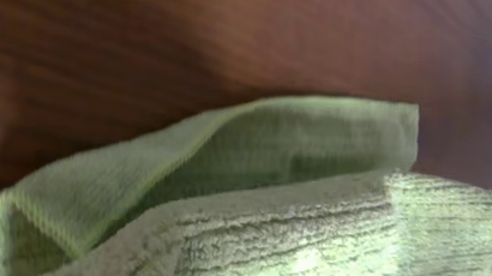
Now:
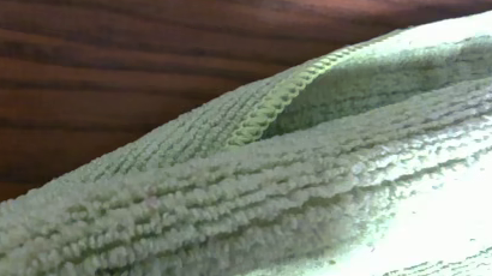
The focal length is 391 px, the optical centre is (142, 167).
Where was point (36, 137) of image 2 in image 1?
[50, 115]
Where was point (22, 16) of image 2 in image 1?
[57, 49]
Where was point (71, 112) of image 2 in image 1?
[71, 105]
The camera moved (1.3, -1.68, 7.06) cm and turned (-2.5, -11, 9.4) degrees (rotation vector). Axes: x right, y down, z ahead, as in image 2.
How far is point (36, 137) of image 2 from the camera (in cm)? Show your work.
Match in image 1: (50, 115)
Lens distortion: small
Corrected for the turn = (50, 115) rotated by (2.5, 11, -9.4) degrees = (118, 109)
Parallax in x = 118 - 36 = 82 px
Pixels from centre = 118 - 142 = -24 px
Depth = (focal length * move right - pixels from centre * move ahead) / parallax = (391 * 1.3 - (-24) * 7.06) / 82 = (508.3 - (-169.44)) / 82 = 677.74 / 82 = 8.3 cm
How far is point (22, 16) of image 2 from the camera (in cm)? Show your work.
Match in image 1: (57, 49)
Lens distortion: small
Corrected for the turn = (57, 49) rotated by (2.5, 11, -9.4) degrees = (113, 43)
Parallax in x = 113 - 22 = 91 px
Pixels from centre = 113 - 142 = -29 px
Depth = (focal length * move right - pixels from centre * move ahead) / parallax = (391 * 1.3 - (-29) * 7.06) / 91 = (508.3 - (-204.74)) / 91 = 713.04 / 91 = 7.8 cm
